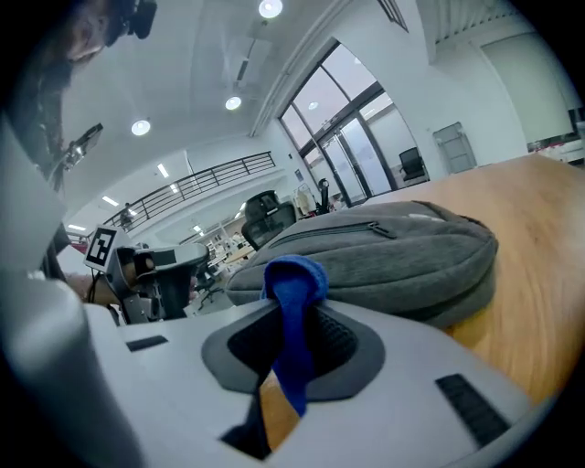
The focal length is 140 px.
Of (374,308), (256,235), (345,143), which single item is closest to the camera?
(374,308)

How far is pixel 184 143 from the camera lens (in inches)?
153.90

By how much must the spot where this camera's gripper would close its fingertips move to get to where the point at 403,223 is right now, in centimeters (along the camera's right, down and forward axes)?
(13.7, -6.0, 3.1)

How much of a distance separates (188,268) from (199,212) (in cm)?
524.2

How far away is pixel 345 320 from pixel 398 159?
13.498 ft

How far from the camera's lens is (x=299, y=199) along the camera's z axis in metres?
5.415

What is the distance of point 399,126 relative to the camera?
7.507 ft

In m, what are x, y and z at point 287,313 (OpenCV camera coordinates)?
(-0.004, 0.060, 0.089)

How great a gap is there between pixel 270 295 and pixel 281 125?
633.7cm

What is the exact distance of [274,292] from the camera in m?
0.096

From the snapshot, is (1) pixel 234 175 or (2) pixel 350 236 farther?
(1) pixel 234 175

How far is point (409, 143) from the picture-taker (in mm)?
2338

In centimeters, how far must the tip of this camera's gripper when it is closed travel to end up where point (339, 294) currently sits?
5.6

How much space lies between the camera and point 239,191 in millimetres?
4805

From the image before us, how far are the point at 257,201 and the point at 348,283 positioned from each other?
3.315 feet

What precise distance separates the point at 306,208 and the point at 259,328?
5.531 metres

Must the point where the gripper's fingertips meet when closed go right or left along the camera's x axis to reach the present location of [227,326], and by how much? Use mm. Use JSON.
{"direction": "left", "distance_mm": 27}

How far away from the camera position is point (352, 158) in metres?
3.675

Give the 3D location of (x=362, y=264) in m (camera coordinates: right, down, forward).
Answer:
(0.068, 0.035, 0.124)

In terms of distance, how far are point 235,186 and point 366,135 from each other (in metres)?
4.494

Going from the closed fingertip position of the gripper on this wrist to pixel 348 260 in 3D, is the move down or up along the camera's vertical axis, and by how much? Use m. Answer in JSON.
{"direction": "up", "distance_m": 0.021}

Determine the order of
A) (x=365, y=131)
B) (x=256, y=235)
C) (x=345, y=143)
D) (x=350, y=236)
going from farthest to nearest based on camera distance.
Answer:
(x=345, y=143)
(x=365, y=131)
(x=256, y=235)
(x=350, y=236)

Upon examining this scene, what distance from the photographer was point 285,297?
93 mm

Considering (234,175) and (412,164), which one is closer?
(412,164)

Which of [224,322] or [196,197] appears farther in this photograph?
[196,197]

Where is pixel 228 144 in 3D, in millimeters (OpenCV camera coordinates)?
(-2715, -3526, 4939)

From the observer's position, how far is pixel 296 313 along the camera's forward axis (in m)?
0.088
